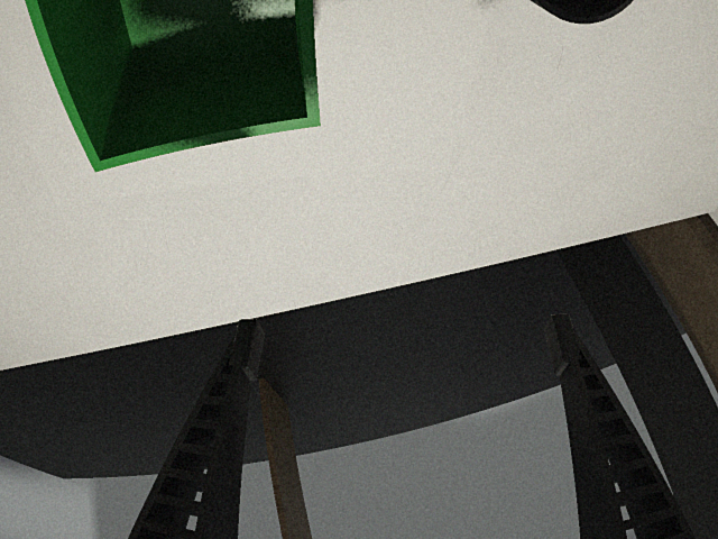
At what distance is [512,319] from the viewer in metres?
2.485

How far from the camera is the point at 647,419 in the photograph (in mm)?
980

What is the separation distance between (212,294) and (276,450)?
7.030 feet

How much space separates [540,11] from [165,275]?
35.4 centimetres

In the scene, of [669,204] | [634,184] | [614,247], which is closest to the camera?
[634,184]

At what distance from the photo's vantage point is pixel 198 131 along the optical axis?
0.154m

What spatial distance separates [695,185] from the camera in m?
0.376

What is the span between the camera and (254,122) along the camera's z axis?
15.5cm

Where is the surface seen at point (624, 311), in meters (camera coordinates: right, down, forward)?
(0.911, 0.148, 1.201)

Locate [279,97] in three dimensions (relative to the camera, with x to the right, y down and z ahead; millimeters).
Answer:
(-36, -75, 167)

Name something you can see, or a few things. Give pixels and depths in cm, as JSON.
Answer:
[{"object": "bin", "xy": [177, 72], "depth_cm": 19.3}]

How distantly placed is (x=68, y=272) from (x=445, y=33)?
1.157ft

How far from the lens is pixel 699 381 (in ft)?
3.284

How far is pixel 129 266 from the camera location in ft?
1.041

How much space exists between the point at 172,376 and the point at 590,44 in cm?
249.6

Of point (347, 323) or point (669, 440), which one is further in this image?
point (347, 323)

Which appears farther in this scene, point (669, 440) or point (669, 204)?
point (669, 440)

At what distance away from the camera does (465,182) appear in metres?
0.318
